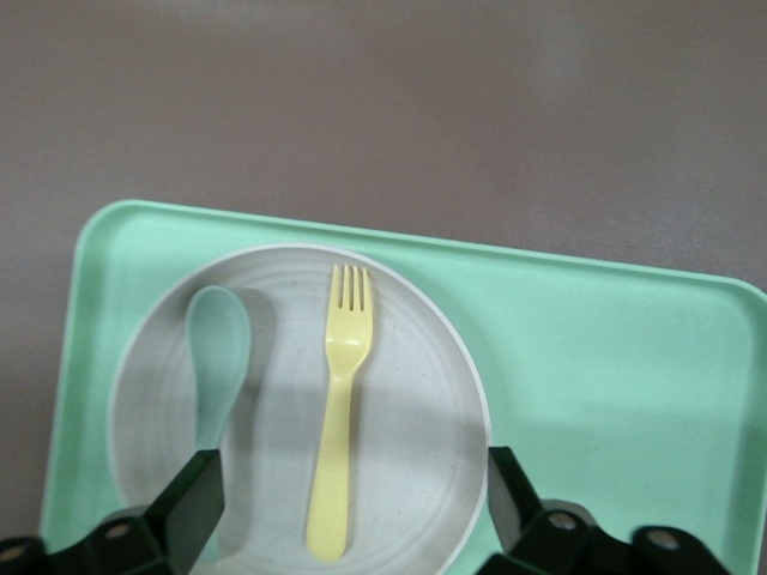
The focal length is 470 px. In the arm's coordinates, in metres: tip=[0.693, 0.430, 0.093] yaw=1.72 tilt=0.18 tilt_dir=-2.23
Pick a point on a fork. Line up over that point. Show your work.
Fork: pixel (342, 409)
Where the gripper would land: (385, 402)
Error right in the image ≈ -0.022 m
Error up in the image ≈ -0.002 m
Image right, in the arm's axes = (cos(yaw), sin(yaw)) = (cos(1.72), sin(1.72)) = (-0.149, 0.989)
Image up, in the arm's axes = (-sin(yaw), cos(yaw)) = (-0.989, -0.149)
Move = error right · image right + error up · image up = -0.022 · (-0.149, 0.989) + (-0.002) · (-0.989, -0.149) = (0.005, -0.021) m
Goal = tip + move = (0.693, 0.430) + (0.005, -0.021) = (0.698, 0.409) m
Distance to move = √(0.005² + (-0.021)²) = 0.022 m
Lined up before the move (within 0.02 m)? 0.022 ≥ 0.02, so no
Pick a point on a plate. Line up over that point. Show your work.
Plate: pixel (418, 383)
Where the gripper would land: (385, 402)
Error right in the image ≈ 0.018 m
Error up in the image ≈ 0.010 m
Image right, in the arm's axes = (cos(yaw), sin(yaw)) = (cos(1.72), sin(1.72)) = (-0.149, 0.989)
Image up, in the arm's axes = (-sin(yaw), cos(yaw)) = (-0.989, -0.149)
Move = error right · image right + error up · image up = 0.018 · (-0.149, 0.989) + 0.010 · (-0.989, -0.149) = (-0.013, 0.016) m
Goal = tip + move = (0.693, 0.430) + (-0.013, 0.016) = (0.680, 0.446) m
Distance to move = √((-0.013)² + 0.016²) = 0.021 m
Lined up before the move (within 0.02 m)? 0.021 ≥ 0.02, so no
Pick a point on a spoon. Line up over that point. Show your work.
Spoon: pixel (218, 347)
Where the gripper would land: (385, 402)
Error right in the image ≈ -0.092 m
Error up in the image ≈ 0.030 m
Image right, in the arm's axes = (cos(yaw), sin(yaw)) = (cos(1.72), sin(1.72)) = (-0.149, 0.989)
Image up, in the arm's axes = (-sin(yaw), cos(yaw)) = (-0.989, -0.149)
Move = error right · image right + error up · image up = -0.092 · (-0.149, 0.989) + 0.030 · (-0.989, -0.149) = (-0.016, -0.095) m
Goal = tip + move = (0.693, 0.430) + (-0.016, -0.095) = (0.677, 0.335) m
Distance to move = √((-0.016)² + (-0.095)²) = 0.096 m
Lined up before the move (within 0.02 m)? 0.096 ≥ 0.02, so no
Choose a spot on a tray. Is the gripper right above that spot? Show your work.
Tray: pixel (623, 359)
Where the gripper would land: (385, 402)
Error right in the image ≈ 0.124 m
Error up in the image ≈ 0.023 m
Image right, in the arm's axes = (cos(yaw), sin(yaw)) = (cos(1.72), sin(1.72)) = (-0.149, 0.989)
Image up, in the arm's axes = (-sin(yaw), cos(yaw)) = (-0.989, -0.149)
Move = error right · image right + error up · image up = 0.124 · (-0.149, 0.989) + 0.023 · (-0.989, -0.149) = (-0.041, 0.119) m
Goal = tip + move = (0.693, 0.430) + (-0.041, 0.119) = (0.652, 0.549) m
Distance to move = √((-0.041)² + 0.119²) = 0.126 m
Lined up (within 0.02 m)? 0.126 ≥ 0.02, so no
